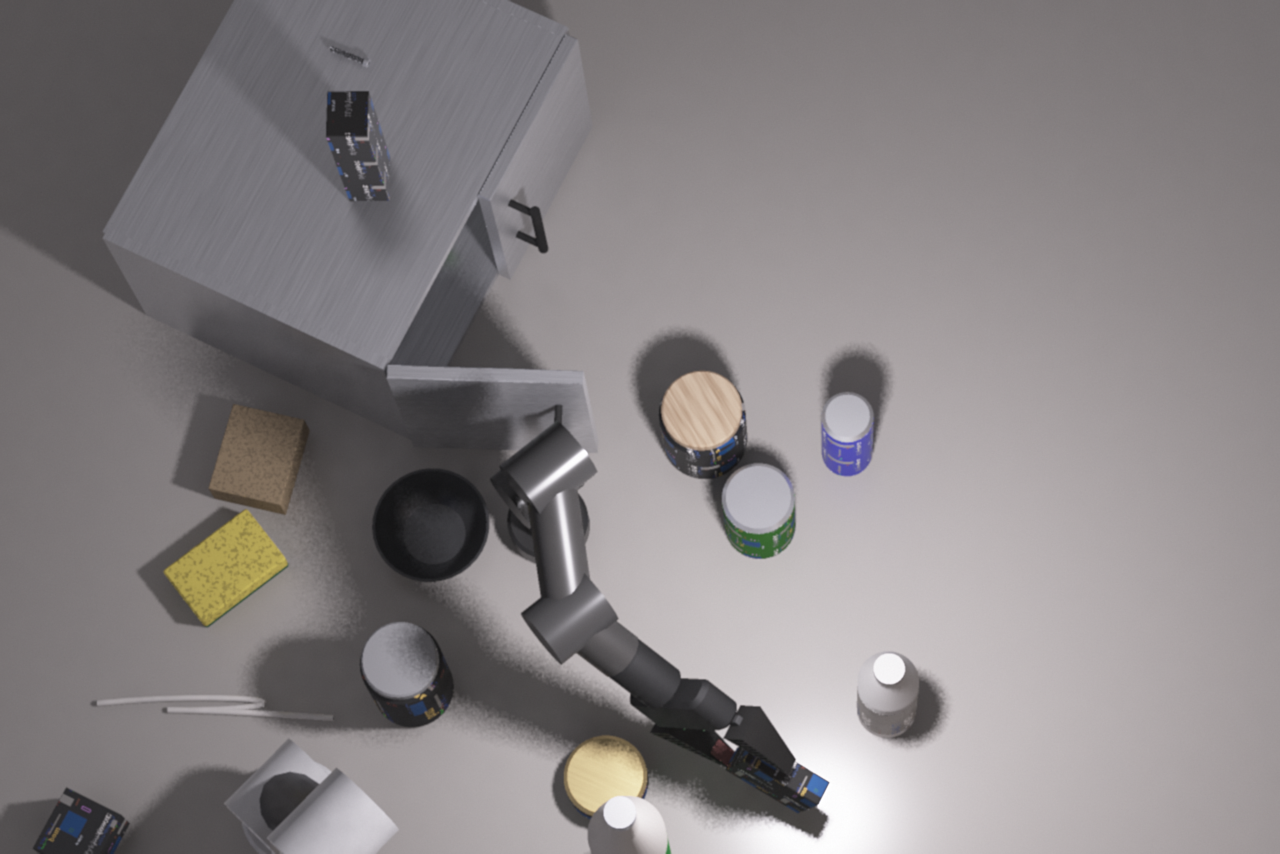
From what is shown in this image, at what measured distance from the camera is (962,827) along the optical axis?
3.609 meters

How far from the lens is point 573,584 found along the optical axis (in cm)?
340.2

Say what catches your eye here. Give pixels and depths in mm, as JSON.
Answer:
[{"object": "can", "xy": [847, 434], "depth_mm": 3596}]

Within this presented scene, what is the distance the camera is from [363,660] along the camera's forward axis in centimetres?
355.3

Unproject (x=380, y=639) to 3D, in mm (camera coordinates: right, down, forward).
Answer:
(-259, 212, 3558)

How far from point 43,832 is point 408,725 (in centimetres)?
38.4

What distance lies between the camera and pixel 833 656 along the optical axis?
3668 mm

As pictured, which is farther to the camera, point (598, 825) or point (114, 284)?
point (114, 284)

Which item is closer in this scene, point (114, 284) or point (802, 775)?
point (802, 775)

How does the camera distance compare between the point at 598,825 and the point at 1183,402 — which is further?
the point at 1183,402

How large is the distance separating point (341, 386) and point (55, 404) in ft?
1.089

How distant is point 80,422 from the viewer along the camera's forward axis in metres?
3.783

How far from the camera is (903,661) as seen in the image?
351.6 centimetres

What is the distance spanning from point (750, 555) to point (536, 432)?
0.839 ft

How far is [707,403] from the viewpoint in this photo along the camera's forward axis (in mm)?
3636

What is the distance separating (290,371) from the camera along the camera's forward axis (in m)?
3.733

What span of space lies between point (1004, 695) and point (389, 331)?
732 mm

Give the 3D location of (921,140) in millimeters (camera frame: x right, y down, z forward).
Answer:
(303, -308, 3828)
